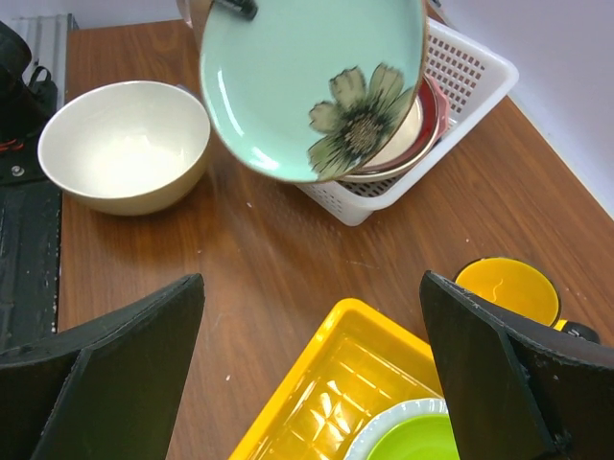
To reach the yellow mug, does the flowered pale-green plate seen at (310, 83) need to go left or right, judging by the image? right
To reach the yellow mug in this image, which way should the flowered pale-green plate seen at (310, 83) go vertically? down
